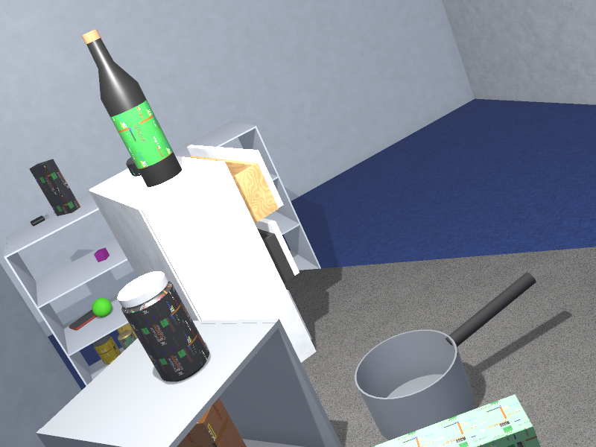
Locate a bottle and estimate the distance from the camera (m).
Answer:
(132, 117), 1.281 m

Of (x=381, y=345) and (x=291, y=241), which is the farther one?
(x=291, y=241)

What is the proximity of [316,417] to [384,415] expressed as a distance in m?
0.107

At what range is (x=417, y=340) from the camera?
46.12 inches

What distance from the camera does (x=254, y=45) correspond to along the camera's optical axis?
168.18 inches

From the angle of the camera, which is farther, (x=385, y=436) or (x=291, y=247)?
(x=291, y=247)

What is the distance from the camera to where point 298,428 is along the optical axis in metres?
1.133

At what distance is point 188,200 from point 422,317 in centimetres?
51.4

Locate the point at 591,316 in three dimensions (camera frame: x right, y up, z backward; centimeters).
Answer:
(49.3, -15.6, -116.6)

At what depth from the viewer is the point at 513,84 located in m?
4.452

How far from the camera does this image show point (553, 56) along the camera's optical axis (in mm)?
3995

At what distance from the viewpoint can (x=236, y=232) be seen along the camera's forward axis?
130.3cm

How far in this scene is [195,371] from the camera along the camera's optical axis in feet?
3.206

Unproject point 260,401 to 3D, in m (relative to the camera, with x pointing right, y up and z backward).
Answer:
(-0.062, -0.295, -1.150)

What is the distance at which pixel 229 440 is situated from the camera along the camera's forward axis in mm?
1070

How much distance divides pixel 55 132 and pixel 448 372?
134.19 inches

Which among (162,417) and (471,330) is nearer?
(162,417)

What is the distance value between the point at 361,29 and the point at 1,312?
2970 millimetres
